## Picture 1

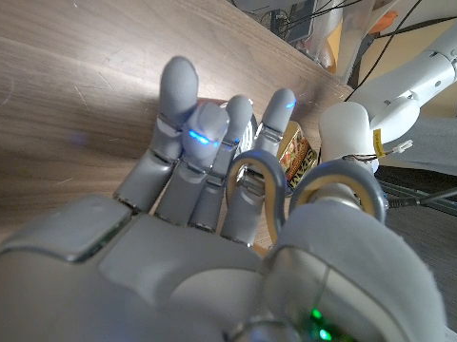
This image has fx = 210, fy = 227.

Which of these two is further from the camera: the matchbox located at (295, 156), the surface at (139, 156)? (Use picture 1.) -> The matchbox located at (295, 156) sits farther back.
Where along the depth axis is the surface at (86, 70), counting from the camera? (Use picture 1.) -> 19.6 cm.
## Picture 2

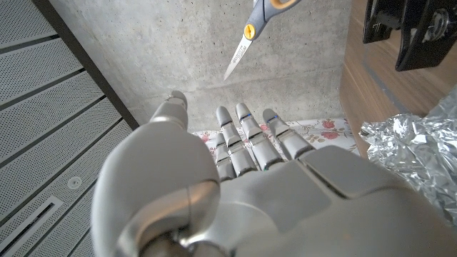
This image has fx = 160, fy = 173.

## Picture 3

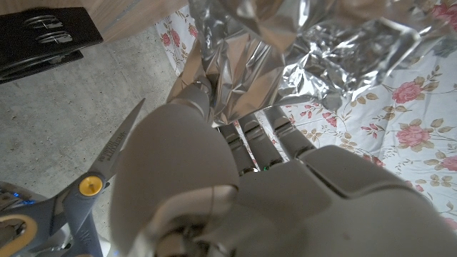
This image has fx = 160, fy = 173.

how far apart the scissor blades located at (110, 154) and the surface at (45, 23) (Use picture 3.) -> About 21.2 cm, straight-line.
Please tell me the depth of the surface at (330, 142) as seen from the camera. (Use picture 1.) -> Estimated at 34.3 cm.
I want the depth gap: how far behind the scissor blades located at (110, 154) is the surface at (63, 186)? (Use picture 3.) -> Approximately 47.5 cm.
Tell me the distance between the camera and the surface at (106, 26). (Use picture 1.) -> The depth is 19.8 cm.
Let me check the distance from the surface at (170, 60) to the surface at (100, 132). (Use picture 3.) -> The distance is about 45.6 cm.
